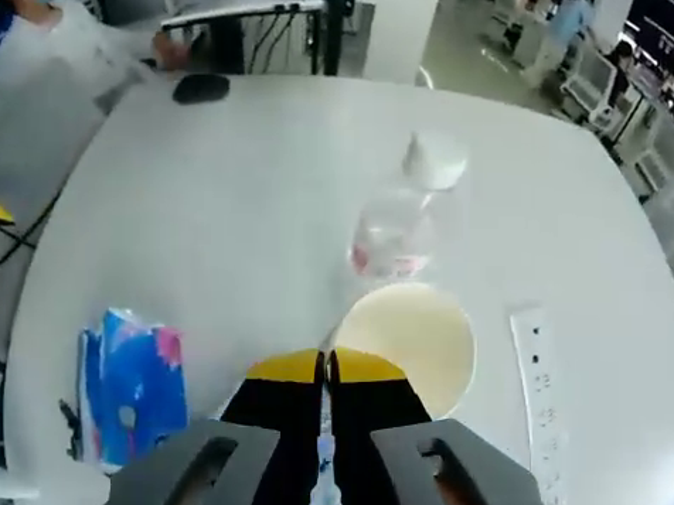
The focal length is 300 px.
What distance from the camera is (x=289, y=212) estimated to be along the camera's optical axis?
1.047 ft

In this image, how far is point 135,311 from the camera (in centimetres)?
23.7

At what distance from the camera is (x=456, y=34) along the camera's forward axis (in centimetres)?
310.0

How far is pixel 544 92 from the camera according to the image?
100.42 inches

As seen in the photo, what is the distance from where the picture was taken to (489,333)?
27.6 centimetres

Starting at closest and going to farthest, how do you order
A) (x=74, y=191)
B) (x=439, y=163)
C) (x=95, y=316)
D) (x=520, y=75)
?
(x=439, y=163)
(x=95, y=316)
(x=74, y=191)
(x=520, y=75)

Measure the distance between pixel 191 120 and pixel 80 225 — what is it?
0.228m

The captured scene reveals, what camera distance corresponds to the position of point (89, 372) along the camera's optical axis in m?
0.179

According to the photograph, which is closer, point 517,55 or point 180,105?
point 180,105

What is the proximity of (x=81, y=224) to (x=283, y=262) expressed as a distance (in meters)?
0.264

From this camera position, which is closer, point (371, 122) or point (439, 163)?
point (439, 163)

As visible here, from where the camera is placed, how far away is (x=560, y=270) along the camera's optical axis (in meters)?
0.328

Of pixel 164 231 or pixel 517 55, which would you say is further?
pixel 517 55

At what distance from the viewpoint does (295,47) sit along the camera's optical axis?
1.545 meters

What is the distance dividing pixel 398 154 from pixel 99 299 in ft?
1.339

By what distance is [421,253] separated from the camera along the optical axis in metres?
0.184

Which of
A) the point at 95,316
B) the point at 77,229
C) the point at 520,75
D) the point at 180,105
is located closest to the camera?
the point at 95,316

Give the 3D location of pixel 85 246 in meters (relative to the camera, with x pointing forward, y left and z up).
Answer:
(0.256, 0.288, -0.004)

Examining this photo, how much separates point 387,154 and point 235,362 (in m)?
0.315

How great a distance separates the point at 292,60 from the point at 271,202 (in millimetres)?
1759

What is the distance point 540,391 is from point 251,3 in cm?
65.6

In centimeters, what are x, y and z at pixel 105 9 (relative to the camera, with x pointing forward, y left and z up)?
(74.6, 113.5, 114.9)

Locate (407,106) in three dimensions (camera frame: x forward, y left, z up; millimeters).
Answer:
(463, -124, 247)
